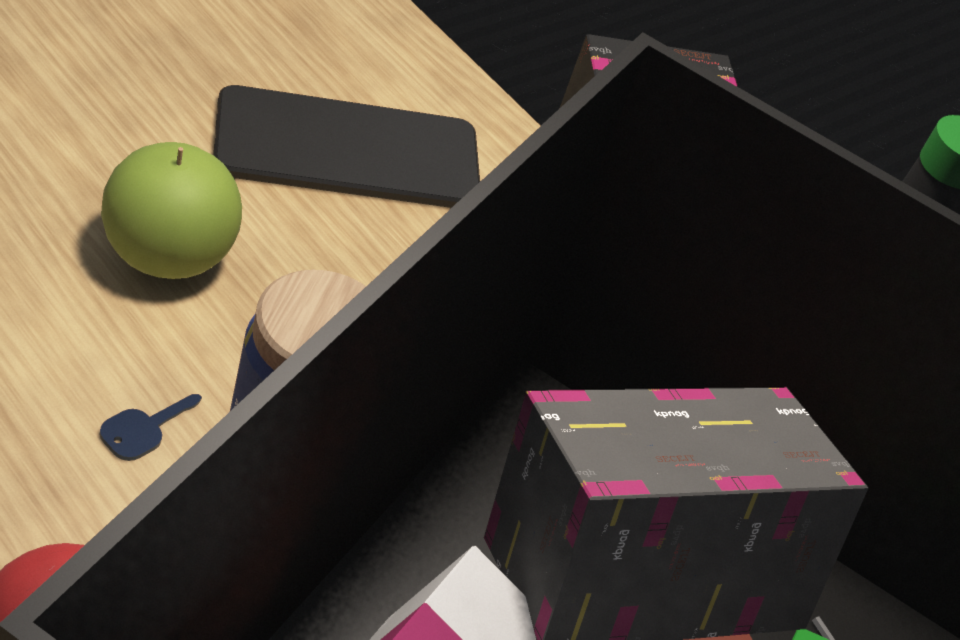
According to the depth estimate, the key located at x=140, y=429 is 75.2 centimetres from the camera.
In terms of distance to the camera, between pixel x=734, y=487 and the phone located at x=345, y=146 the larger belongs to the phone located at x=345, y=146.
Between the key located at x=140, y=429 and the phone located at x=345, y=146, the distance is 24.3 centimetres.
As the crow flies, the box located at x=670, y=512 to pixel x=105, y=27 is 54.7 centimetres.
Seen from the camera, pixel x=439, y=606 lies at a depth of 57.4 centimetres.
